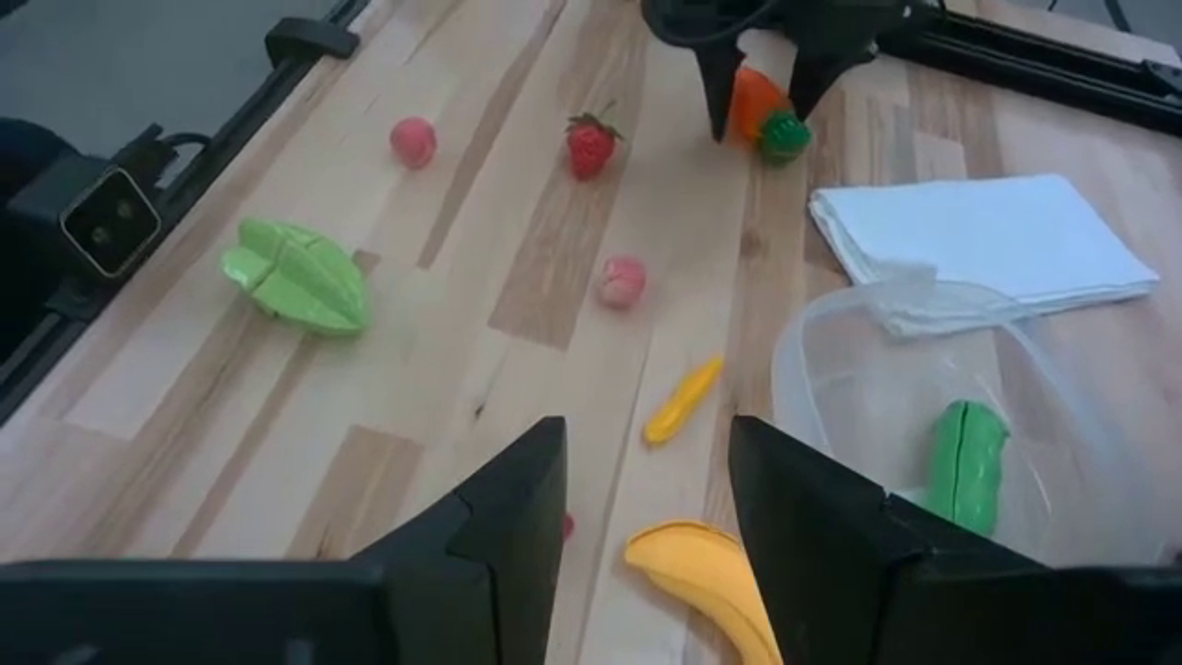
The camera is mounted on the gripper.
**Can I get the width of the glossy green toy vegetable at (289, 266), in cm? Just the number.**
4.6

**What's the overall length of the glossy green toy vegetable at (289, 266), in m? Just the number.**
0.069

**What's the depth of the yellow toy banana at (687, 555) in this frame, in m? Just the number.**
0.258

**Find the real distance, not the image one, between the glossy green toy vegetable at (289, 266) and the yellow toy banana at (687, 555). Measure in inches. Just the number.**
9.0

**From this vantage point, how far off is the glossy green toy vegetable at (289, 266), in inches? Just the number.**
11.3

